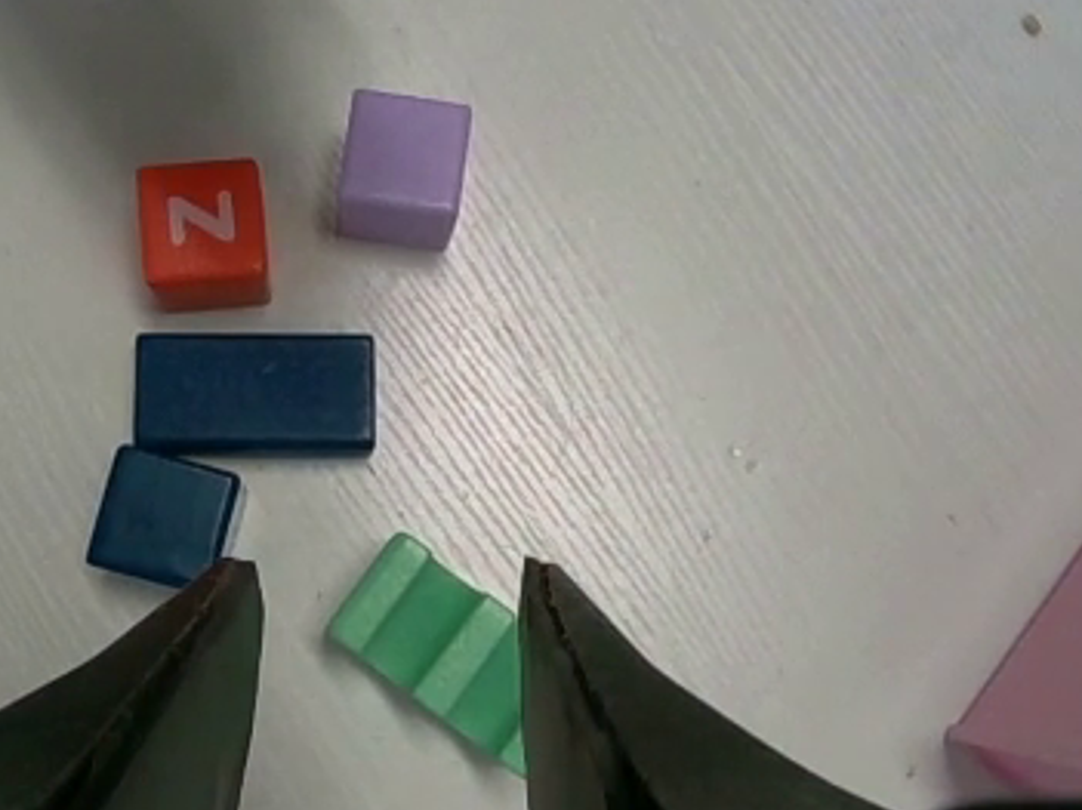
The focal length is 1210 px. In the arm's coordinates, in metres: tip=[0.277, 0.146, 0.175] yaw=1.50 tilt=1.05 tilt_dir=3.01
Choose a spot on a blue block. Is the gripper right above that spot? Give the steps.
Blue block: pixel (214, 392)
Where the gripper would land: (355, 623)
Error right in the picture ~ -0.035 m
Error up in the picture ~ 0.057 m
Picture right, in the arm's axes = (cos(yaw), sin(yaw)) = (cos(1.50), sin(1.50)) = (0.071, 0.997)
Picture up, in the arm's axes = (-sin(yaw), cos(yaw)) = (-0.997, 0.071)
Move = error right * picture right + error up * picture up = -0.035 * (0.071, 0.997) + 0.057 * (-0.997, 0.071) = (-0.059, -0.031) m
New position = tip + move = (0.277, 0.146) + (-0.059, -0.031) = (0.218, 0.115) m
Length of the move = sqrt((-0.059)**2 + (-0.031)**2) = 0.067 m
Lined up (within 0.02 m)? 0.067 >= 0.02, so no
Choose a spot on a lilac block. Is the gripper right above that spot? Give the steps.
Lilac block: pixel (408, 146)
Where the gripper would land: (355, 623)
Error right in the picture ~ 0.011 m
Error up in the picture ~ 0.116 m
Picture right, in the arm's axes = (cos(yaw), sin(yaw)) = (cos(1.50), sin(1.50)) = (0.071, 0.997)
Picture up, in the arm's axes = (-sin(yaw), cos(yaw)) = (-0.997, 0.071)
Move = error right * picture right + error up * picture up = 0.011 * (0.071, 0.997) + 0.116 * (-0.997, 0.071) = (-0.115, 0.019) m
New position = tip + move = (0.277, 0.146) + (-0.115, 0.019) = (0.162, 0.165) m
Length of the move = sqrt((-0.115)**2 + 0.019**2) = 0.117 m
Lined up (within 0.02 m)? 0.117 >= 0.02, so no
